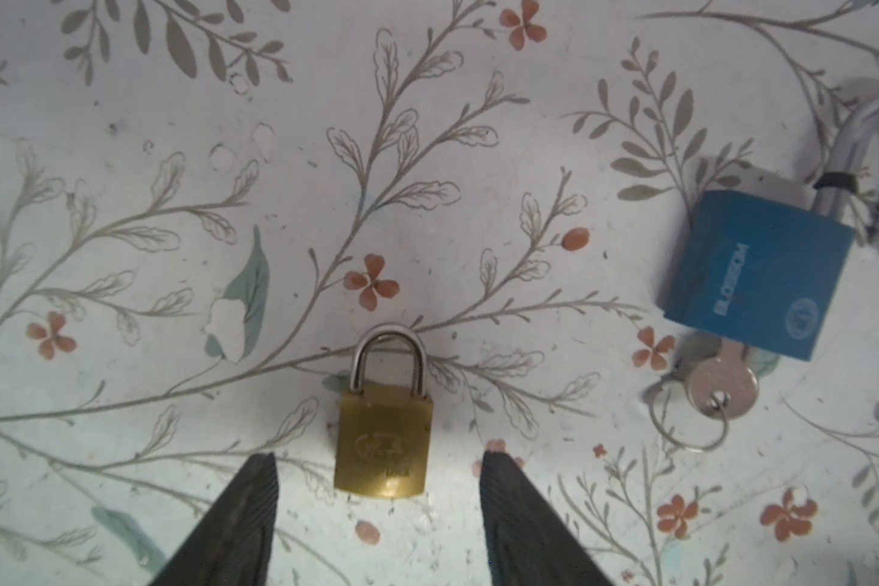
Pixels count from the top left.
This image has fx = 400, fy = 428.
Input: If x runs from the photo's left edge rightward, is the blue padlock at (765, 255)'s x minus the gold padlock at (386, 414)'s x positive?
Output: Yes.
Input: Which side edge, left or right, would the blue padlock at (765, 255) leave the frame through if it took the shortest horizontal path out?
Output: Right.
